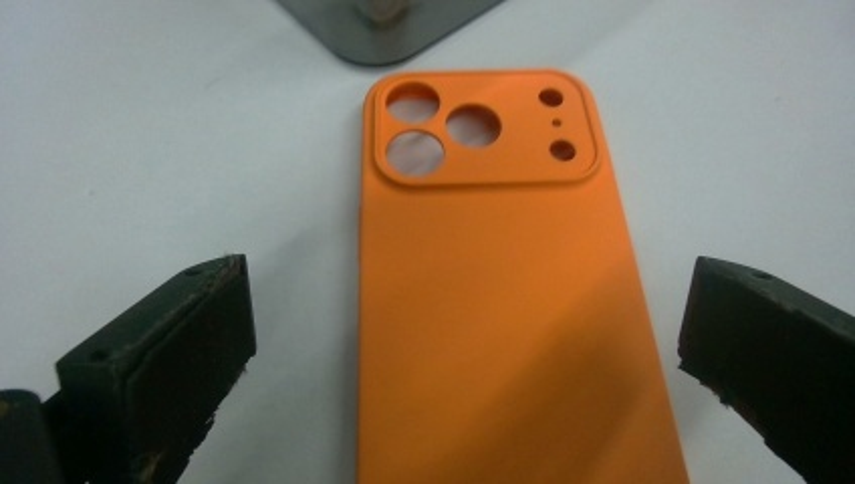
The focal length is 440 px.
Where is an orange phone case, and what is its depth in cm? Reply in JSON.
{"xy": [515, 394], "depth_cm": 10.1}
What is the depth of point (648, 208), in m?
0.14
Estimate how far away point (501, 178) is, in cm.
12.2
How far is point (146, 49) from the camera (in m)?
0.16
